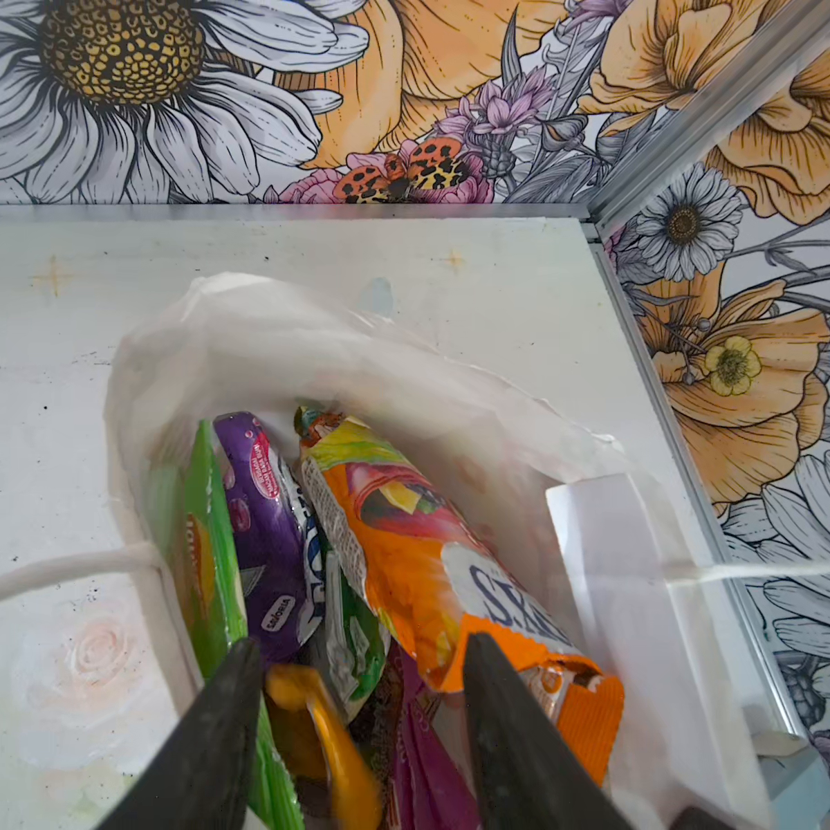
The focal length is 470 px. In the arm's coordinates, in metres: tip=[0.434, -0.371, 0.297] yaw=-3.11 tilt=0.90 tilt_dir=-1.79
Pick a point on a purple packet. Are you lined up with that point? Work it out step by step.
Purple packet: at (273, 523)
Where the gripper would land if it went straight down: (245, 625)
Error right in the image ≈ -0.004 m
Error up in the image ≈ 0.046 m
Image right, in the arm's axes = (cos(yaw), sin(yaw)) = (cos(-3.11), sin(-3.11)) = (-1.000, -0.032)
Image up, in the arm's axes = (-sin(yaw), cos(yaw)) = (0.032, -1.000)
Move = error right · image right + error up · image up = -0.004 · (-1.000, -0.032) + 0.046 · (0.032, -1.000) = (0.005, -0.046) m
New position = tip + move = (0.434, -0.371) + (0.005, -0.046) = (0.439, -0.417) m
Length of the move = √(0.005² + (-0.046)²) = 0.046 m
Lined up (within 0.02 m)? 0.046 ≥ 0.02, so no
